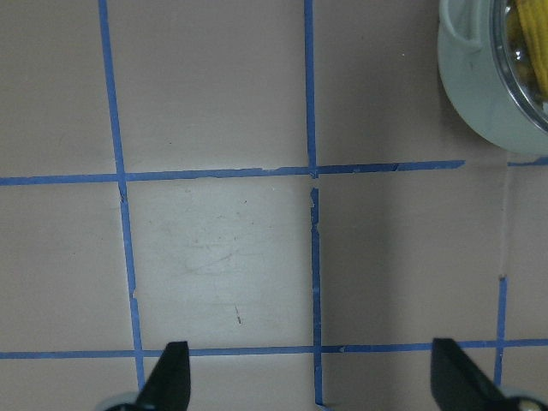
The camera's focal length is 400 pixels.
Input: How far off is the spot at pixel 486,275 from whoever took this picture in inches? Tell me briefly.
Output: Around 20.1 in.
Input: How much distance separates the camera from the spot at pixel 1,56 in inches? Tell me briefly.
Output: Maybe 18.6 in.
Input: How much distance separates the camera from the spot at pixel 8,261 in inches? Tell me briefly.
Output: Close to 20.4 in.
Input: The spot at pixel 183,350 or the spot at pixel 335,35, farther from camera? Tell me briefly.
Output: The spot at pixel 335,35 sits farther back.
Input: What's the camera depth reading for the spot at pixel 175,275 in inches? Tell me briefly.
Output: Approximately 20.4 in.
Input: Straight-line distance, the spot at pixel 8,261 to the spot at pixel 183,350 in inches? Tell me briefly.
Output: It's about 19.5 in.
